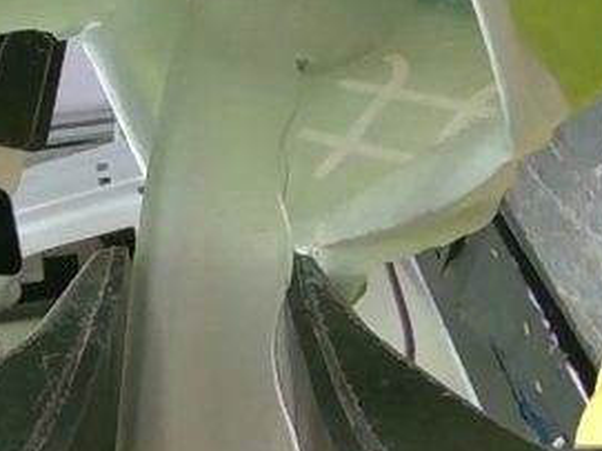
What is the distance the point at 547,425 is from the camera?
0.553 metres

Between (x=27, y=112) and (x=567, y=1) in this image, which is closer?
(x=567, y=1)

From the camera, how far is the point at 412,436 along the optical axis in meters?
0.080

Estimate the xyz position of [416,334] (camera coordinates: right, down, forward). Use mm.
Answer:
(84, 80, 727)

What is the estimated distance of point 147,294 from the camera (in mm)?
131

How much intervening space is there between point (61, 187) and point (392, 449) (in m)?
0.574

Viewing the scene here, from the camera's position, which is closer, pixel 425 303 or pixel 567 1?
pixel 567 1

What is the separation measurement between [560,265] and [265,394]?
414 millimetres

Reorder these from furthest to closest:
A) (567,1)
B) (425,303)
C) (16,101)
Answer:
(425,303) → (16,101) → (567,1)

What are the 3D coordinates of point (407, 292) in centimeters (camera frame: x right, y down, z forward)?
(7.8, 4.9, 73.3)

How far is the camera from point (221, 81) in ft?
0.493

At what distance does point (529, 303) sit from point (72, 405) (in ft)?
1.594

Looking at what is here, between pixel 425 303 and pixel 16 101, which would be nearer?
pixel 16 101

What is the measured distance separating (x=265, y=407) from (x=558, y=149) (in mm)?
399

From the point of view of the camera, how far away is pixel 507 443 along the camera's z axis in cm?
7.9

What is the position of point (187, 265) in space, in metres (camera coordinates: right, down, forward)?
(-0.016, 0.005, 0.133)

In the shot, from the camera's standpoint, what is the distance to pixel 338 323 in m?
0.111

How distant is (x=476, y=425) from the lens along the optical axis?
0.084m

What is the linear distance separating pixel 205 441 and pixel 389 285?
2.111 feet

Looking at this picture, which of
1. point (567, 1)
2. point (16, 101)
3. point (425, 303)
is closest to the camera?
point (567, 1)

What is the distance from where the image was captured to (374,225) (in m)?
0.152

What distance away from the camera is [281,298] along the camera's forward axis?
0.132m

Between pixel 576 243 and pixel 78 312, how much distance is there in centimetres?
41.5
